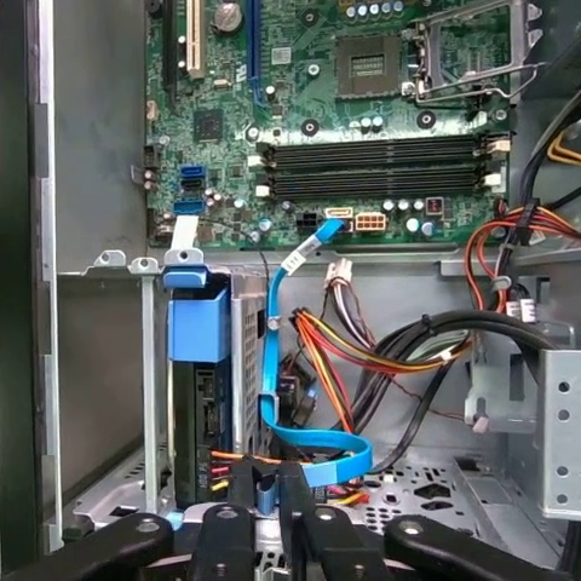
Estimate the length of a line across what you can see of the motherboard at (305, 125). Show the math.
Actual size ~ 24.3 cm
Edge pixels: (147, 125), (510, 125)
Size in pixels = 510 - 147 = 363 px
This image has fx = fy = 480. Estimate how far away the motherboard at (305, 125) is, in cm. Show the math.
Distance from the camera = focal length * actual size / size in pixels = 480 * 24.3 / 363 = 32.1 cm
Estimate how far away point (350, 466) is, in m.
0.168
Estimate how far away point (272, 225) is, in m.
0.333
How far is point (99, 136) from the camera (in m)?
0.294
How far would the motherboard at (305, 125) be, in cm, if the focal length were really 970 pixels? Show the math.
Distance from the camera = focal length * actual size / size in pixels = 970 * 24.3 / 363 = 64.9 cm
